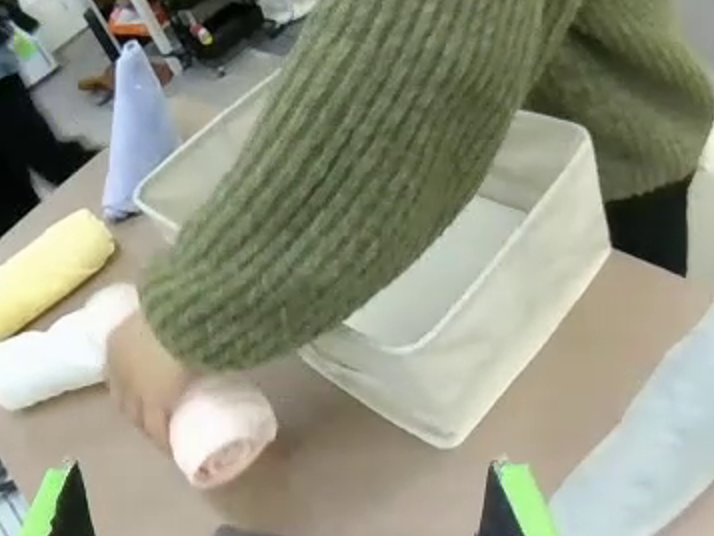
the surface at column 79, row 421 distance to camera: 0.774 m.
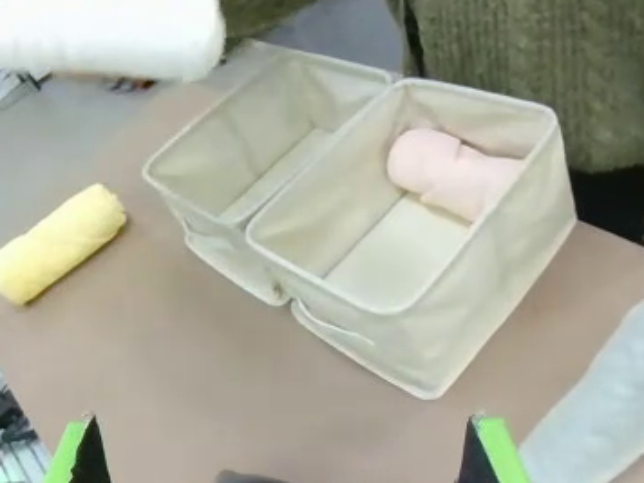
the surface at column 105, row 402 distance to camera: 0.749 m.
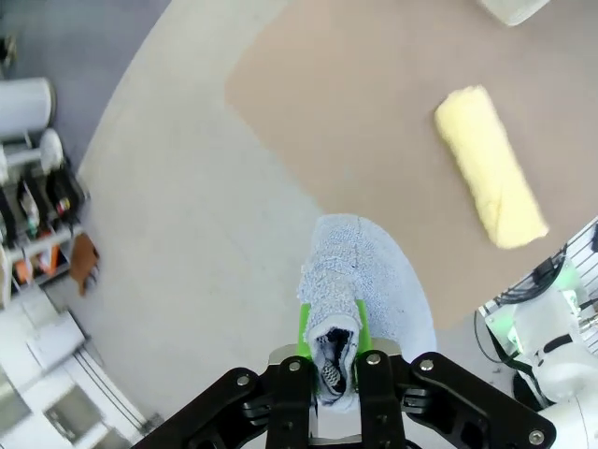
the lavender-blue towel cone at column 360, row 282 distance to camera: 0.169 m.
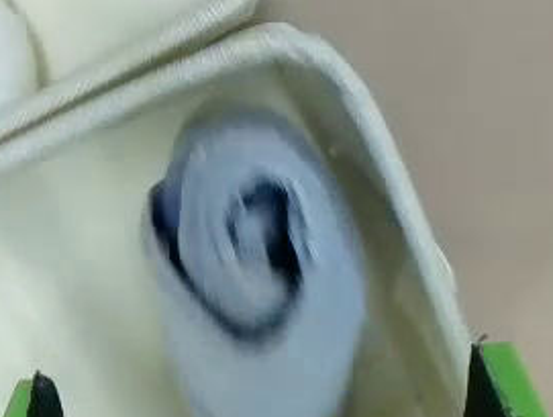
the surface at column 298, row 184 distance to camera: 0.213 m.
